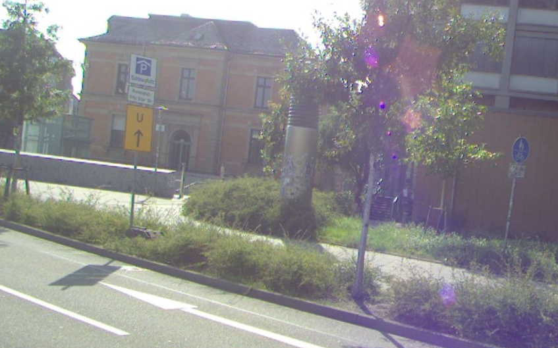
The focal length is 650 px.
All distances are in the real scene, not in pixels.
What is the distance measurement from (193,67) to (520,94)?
28.4 metres

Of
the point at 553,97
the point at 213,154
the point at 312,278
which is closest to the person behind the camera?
the point at 312,278

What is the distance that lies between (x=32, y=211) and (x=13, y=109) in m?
3.48

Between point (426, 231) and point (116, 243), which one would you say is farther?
point (426, 231)

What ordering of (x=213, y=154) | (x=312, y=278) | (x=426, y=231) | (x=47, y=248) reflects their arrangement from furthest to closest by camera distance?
1. (x=213, y=154)
2. (x=426, y=231)
3. (x=47, y=248)
4. (x=312, y=278)

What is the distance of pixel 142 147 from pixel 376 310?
6.83 m

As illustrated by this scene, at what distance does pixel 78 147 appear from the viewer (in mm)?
49637

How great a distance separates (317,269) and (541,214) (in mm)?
15487

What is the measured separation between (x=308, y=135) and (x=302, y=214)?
231 cm

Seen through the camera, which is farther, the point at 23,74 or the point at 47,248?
the point at 23,74

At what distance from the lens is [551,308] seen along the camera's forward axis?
746 cm

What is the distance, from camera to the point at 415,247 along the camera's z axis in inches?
643

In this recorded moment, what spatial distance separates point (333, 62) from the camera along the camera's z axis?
354 inches

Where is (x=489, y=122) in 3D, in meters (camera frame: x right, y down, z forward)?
(7.85, -1.91, 23.49)

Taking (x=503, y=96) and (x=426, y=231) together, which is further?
(x=503, y=96)

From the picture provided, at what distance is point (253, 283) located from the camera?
33.3 ft

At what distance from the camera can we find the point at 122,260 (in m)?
12.2

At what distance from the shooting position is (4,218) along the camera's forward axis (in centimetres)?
1648

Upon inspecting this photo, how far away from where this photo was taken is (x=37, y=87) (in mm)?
17864

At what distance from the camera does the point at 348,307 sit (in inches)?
358

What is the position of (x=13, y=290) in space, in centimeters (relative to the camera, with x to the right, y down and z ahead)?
(-311, 136, 846)

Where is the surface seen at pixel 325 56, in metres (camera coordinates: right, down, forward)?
(0.67, -1.57, 9.13)

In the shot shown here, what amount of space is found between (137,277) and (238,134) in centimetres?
4317
